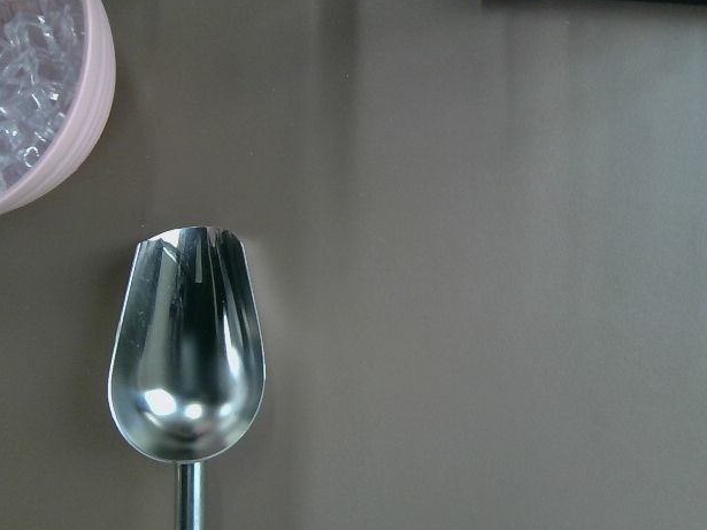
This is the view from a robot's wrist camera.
Along the viewing direction, how far away is the steel scoop at <187, 347>?
A. 62.1 centimeters
B. 33.5 centimeters
B
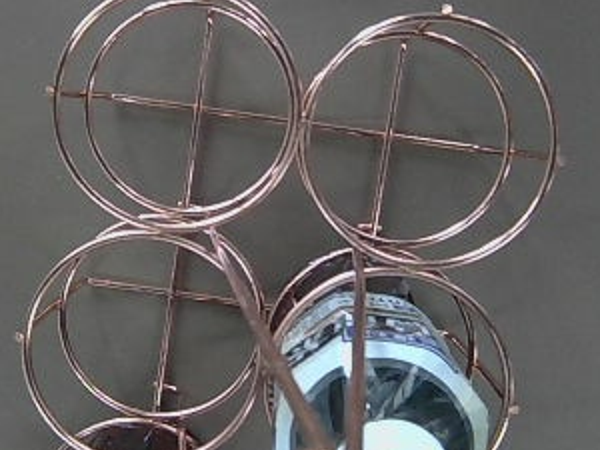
Along the viewing direction, how far away is point <23, 85>?
A. 60.5 centimeters
B. 88.2 centimeters
C. 41.5 centimeters
D. 28.5 centimeters
C
